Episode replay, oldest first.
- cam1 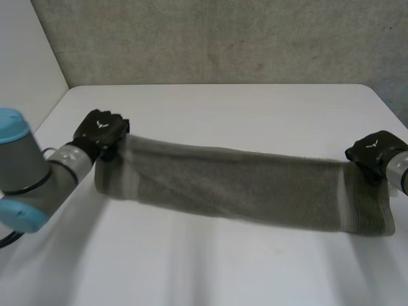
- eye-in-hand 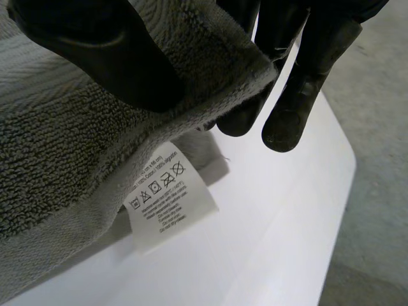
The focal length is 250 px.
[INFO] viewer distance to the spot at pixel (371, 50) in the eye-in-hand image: 524 millimetres.
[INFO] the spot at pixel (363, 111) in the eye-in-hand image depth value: 577 millimetres.
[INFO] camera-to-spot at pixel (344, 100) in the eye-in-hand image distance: 592 millimetres.
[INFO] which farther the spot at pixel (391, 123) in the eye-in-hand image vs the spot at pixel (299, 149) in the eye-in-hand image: The spot at pixel (391, 123) in the eye-in-hand image.
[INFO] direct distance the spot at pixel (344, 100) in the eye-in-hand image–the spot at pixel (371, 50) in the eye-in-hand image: 117 millimetres.
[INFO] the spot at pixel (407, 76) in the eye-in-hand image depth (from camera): 508 millimetres.
